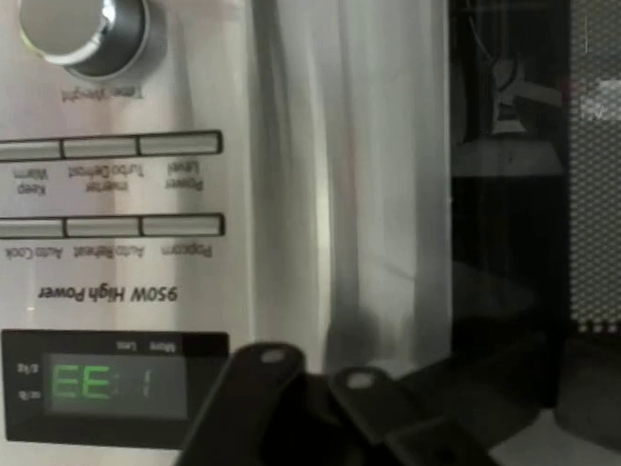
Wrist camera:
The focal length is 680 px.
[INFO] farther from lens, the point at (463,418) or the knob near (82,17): the knob near (82,17)
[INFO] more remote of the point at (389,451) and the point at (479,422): the point at (479,422)
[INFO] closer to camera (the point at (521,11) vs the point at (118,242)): the point at (521,11)
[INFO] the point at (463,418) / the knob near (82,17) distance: 12.8 centimetres
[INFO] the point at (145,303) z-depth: 18.4 centimetres
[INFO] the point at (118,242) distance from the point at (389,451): 11.0 centimetres
